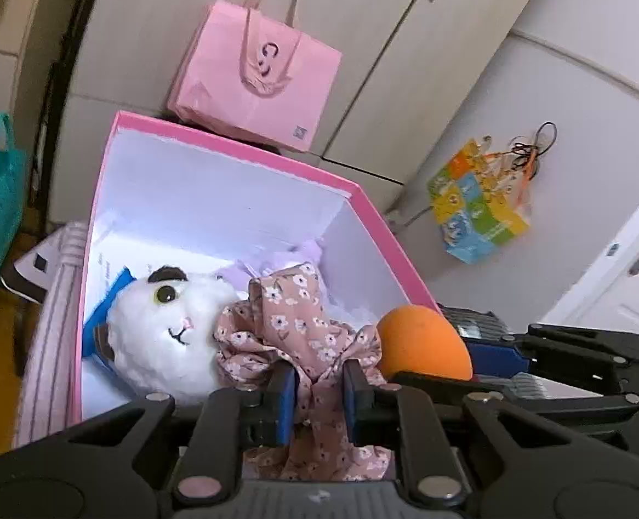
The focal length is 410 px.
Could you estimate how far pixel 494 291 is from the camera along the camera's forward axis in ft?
3.225

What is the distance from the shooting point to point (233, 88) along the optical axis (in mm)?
782

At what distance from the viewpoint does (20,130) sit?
0.881 m

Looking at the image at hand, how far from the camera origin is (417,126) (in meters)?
1.184

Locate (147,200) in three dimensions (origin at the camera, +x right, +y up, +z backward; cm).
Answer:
(-12.9, 4.5, -28.7)

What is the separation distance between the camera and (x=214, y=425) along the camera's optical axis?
0.081m

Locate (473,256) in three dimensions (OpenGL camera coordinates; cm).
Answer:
(39.3, 1.0, -99.7)

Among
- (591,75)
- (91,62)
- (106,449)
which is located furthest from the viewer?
(591,75)

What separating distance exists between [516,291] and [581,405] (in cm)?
88.6

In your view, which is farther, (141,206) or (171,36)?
(171,36)

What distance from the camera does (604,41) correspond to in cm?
76.7

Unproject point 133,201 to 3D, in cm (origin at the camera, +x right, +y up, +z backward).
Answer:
(-13.9, 4.4, -28.3)

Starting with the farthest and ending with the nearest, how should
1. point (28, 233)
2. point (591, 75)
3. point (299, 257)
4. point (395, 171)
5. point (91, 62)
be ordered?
point (395, 171)
point (28, 233)
point (591, 75)
point (91, 62)
point (299, 257)

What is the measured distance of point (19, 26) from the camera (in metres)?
0.664

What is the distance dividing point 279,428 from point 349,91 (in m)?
1.052

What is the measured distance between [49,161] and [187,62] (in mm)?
477

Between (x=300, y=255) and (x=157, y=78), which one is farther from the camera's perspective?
(x=157, y=78)

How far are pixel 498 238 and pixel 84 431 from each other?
100.4 cm

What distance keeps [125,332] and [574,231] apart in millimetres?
942

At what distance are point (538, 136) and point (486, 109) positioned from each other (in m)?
0.233

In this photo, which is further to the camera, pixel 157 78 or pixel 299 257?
pixel 157 78

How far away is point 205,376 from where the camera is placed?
0.543 ft

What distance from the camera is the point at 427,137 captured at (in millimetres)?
1223
